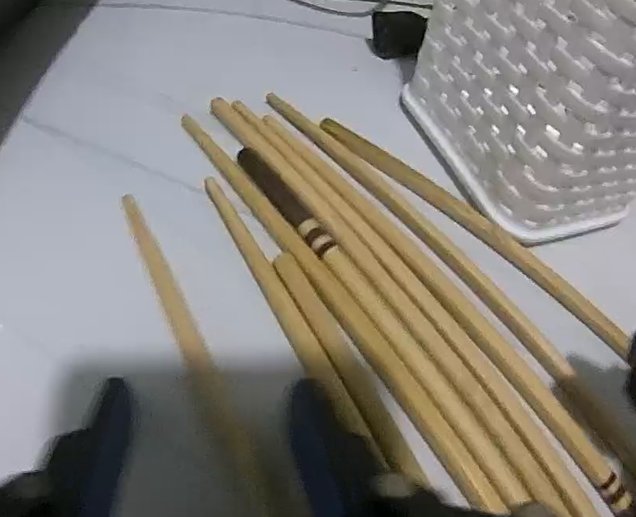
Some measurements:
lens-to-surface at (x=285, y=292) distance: 0.151 m
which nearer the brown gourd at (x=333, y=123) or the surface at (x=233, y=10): not in the image
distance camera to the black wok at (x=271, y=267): no black wok in view
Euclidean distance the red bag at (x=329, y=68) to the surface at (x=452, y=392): not in the image
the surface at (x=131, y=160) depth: 0.176 m
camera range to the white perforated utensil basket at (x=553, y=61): 0.137 m
